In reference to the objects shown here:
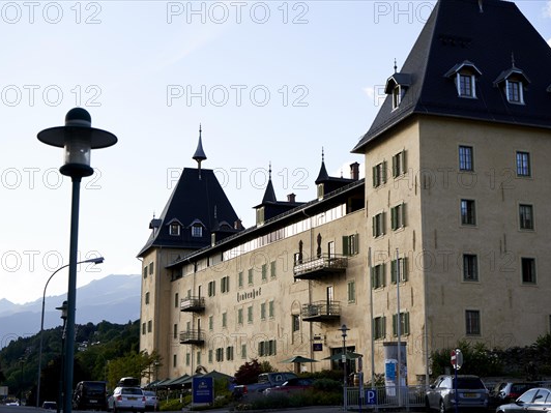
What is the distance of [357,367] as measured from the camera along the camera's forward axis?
176 ft

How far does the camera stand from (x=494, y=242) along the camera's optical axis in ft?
163

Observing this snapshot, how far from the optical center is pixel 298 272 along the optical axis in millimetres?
61514

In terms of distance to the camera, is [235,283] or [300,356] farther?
[235,283]

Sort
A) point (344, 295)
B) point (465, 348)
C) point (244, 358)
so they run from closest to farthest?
point (465, 348) < point (344, 295) < point (244, 358)

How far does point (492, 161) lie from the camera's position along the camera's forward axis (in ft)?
167

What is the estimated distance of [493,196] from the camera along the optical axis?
165 ft

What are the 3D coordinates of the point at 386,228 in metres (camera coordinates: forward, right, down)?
(52.65, 6.42, 1.25)

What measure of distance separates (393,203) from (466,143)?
5.30m

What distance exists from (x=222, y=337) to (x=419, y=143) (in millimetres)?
35491

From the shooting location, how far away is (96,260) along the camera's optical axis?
43652mm

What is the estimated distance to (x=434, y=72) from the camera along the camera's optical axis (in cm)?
5151

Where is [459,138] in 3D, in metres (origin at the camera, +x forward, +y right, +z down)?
(50.58, 10.18, -3.78)

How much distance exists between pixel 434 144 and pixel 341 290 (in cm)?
1330

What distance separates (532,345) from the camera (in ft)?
158

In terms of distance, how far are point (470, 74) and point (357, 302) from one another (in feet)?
50.4

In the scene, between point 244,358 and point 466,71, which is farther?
point 244,358

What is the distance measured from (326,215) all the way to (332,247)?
272cm

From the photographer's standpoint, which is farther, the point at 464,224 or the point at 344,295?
the point at 344,295

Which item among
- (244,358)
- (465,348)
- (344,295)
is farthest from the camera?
(244,358)

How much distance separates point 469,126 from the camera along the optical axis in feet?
167

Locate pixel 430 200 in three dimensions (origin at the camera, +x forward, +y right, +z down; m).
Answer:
(49.01, 8.31, -0.33)

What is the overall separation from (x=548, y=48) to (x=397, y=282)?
61.7 feet
